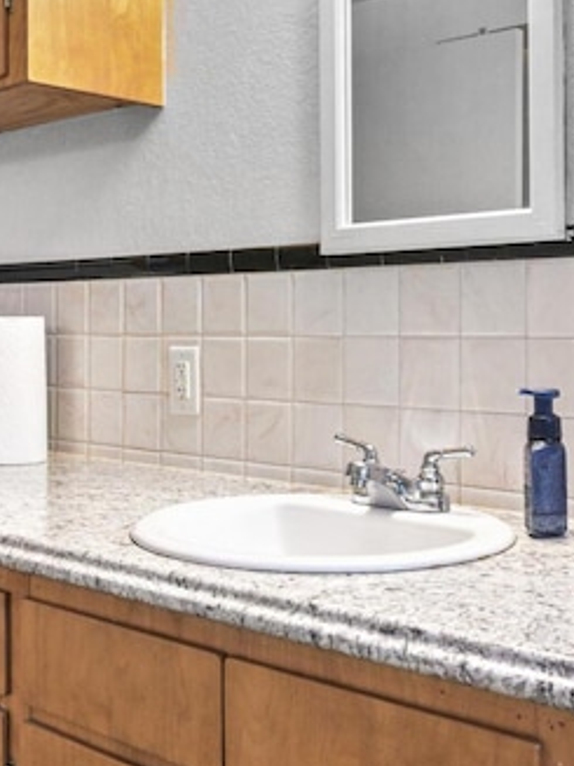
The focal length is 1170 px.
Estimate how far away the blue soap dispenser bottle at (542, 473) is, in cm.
144.7
